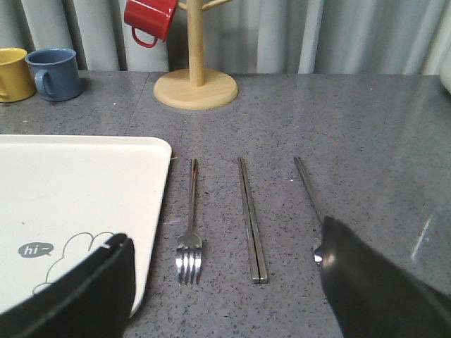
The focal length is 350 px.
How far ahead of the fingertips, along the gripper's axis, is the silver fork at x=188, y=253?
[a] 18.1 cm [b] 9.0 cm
a
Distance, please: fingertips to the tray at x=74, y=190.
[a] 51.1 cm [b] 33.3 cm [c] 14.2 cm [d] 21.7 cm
b
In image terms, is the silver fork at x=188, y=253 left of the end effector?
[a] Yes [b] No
a
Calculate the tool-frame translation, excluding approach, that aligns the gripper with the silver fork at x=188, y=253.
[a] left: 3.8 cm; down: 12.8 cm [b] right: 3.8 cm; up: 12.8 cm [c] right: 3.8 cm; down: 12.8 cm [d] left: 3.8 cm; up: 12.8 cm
a
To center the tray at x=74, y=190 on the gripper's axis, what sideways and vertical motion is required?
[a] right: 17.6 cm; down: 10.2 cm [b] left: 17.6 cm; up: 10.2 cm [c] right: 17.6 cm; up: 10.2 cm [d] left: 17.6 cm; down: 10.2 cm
d
